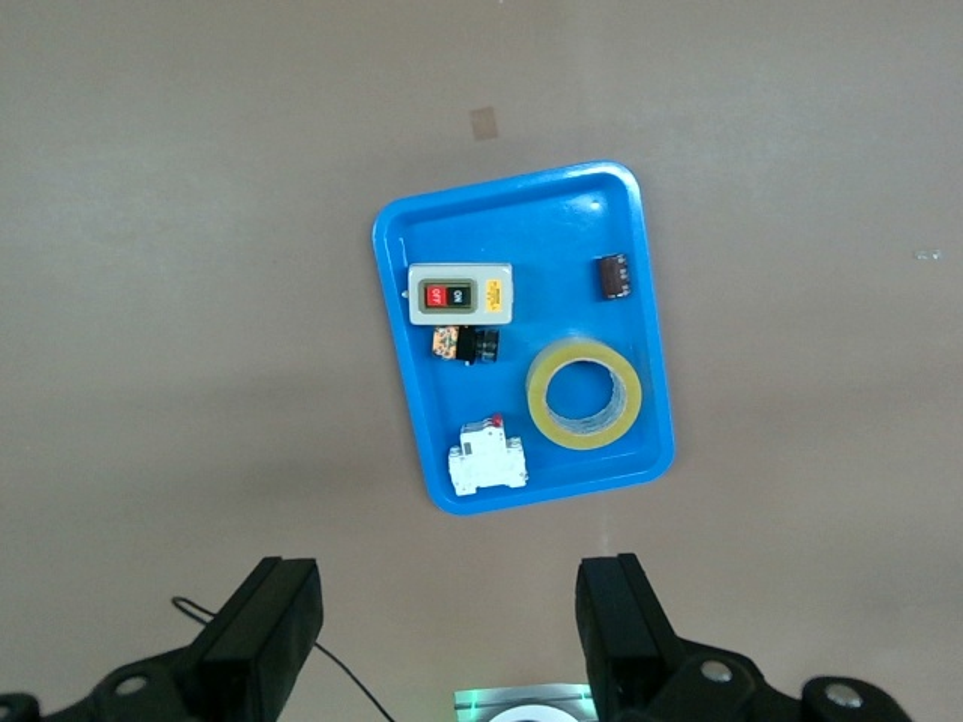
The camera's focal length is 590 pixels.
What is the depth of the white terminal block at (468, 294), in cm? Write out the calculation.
Real size ≈ 9.8 cm
Edges: (408, 294), (512, 294)
Apparent size = 512 - 408 = 104 px
Depth = focal length * real size / apparent size = 590 * 9.8 / 104 = 55.6 cm
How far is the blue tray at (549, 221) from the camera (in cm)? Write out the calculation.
Real size ≈ 33.1 cm
Edges: (499, 181), (559, 497)
Apparent size = sqrt((559 - 499)^2 + (497 - 181)^2) = 322 px
Depth = focal length * real size / apparent size = 590 * 33.1 / 322 = 60.6 cm
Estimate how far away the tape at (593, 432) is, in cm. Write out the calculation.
Real size ≈ 11.3 cm
Edges: (527, 393), (641, 393)
Apparent size = 641 - 527 = 114 px
Depth = focal length * real size / apparent size = 590 * 11.3 / 114 = 58.5 cm
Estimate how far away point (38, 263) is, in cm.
60.0
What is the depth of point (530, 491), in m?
0.620
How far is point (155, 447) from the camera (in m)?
0.640
